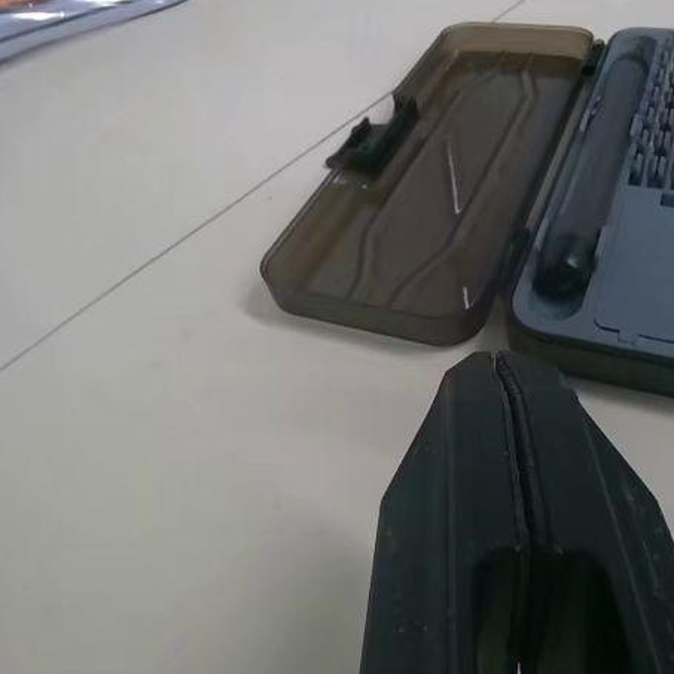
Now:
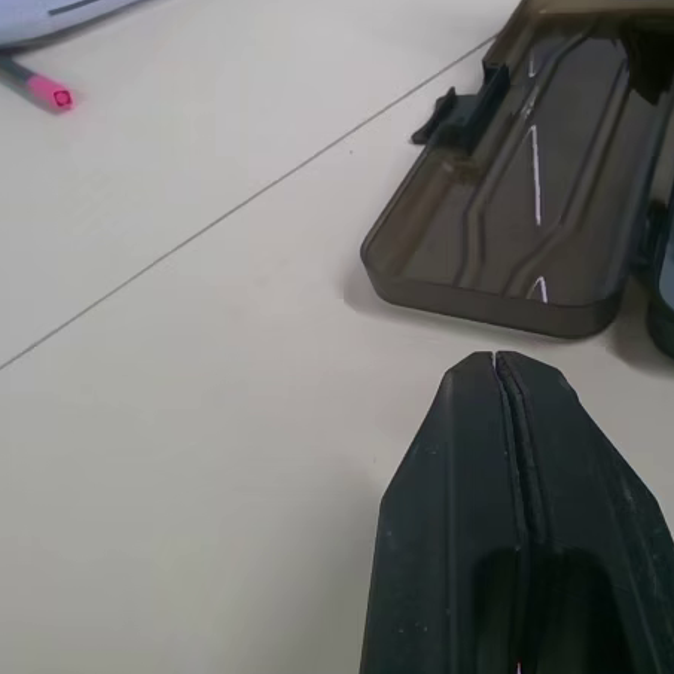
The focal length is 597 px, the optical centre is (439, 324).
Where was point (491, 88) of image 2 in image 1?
[399, 119]
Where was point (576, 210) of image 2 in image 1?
[461, 232]
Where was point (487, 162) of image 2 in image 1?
[390, 187]
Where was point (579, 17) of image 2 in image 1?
[489, 55]
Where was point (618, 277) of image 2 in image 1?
[485, 292]
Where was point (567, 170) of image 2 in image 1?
[458, 196]
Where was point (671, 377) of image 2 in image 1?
hidden
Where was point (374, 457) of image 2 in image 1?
[264, 448]
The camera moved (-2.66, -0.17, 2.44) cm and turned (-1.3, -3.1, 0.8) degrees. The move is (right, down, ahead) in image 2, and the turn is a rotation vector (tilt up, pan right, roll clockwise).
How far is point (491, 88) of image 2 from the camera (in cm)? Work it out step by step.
In image 1: (399, 119)
Lens distortion: small
Corrected for the turn = (399, 119) rotated by (1.3, 3.1, -0.8) degrees = (428, 105)
Shift in x = 428 - 491 = -63 px
Pixels from centre = 428 - 439 = -11 px
Depth = (focal length * move right - pixels from centre * move ahead) / shift = (597 * (-2.66) - (-11) * 2.44) / (-63) = (-1588.02 - (-26.84)) / (-63) = -1561.18 / (-63) = 24.8 cm
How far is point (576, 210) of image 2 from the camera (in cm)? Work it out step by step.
In image 1: (461, 232)
Lens distortion: small
Corrected for the turn = (461, 232) rotated by (1.3, 3.1, -0.8) degrees = (492, 217)
Shift in x = 492 - 576 = -84 px
Pixels from centre = 492 - 439 = 53 px
Depth = (focal length * move right - pixels from centre * move ahead) / shift = (597 * (-2.66) - 53 * 2.44) / (-84) = (-1588.02 - 129.32) / (-84) = -1717.34 / (-84) = 20.4 cm
